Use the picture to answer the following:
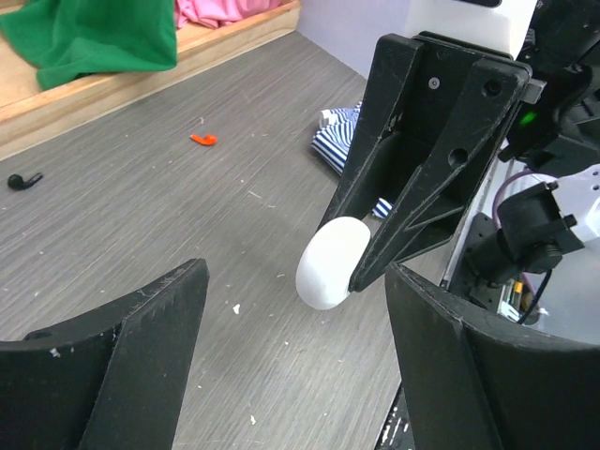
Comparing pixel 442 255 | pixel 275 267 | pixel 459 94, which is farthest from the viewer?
pixel 442 255

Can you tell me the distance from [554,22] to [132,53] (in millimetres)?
429

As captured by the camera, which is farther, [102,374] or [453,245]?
[453,245]

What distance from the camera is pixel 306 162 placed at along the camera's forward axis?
526 mm

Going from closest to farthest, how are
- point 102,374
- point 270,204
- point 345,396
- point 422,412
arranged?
point 102,374, point 422,412, point 345,396, point 270,204

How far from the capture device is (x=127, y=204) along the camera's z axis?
40.5 cm

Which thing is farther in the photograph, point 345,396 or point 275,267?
point 275,267

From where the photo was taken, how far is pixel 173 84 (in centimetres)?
52.4

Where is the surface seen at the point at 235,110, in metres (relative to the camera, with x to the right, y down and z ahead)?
(-0.094, -0.171, 0.537)

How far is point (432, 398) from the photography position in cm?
9.7

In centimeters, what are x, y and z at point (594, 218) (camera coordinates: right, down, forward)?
(30.5, -0.8, 37.5)

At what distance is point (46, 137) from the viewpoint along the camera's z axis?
41.0cm

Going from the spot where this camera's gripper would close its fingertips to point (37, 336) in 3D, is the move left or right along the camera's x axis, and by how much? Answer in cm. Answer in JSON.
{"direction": "left", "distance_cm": 5.0}

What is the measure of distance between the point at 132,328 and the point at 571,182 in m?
0.462

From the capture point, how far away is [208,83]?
0.548m

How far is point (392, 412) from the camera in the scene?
0.378 meters

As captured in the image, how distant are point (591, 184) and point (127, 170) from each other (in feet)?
1.673

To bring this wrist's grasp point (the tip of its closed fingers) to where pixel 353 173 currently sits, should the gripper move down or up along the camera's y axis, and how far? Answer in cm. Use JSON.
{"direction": "up", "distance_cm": 4.4}

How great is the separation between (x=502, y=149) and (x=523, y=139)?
24 millimetres

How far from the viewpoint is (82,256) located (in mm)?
361

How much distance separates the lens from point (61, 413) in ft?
0.203

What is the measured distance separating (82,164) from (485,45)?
412mm

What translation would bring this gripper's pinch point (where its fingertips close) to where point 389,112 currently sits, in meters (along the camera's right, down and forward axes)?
(0.048, -0.075, 0.037)

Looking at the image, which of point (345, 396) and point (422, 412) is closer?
point (422, 412)

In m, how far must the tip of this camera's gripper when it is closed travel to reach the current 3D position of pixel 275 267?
0.277

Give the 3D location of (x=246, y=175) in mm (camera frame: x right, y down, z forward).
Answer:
(-70, -66, 479)

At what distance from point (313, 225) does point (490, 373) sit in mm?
407
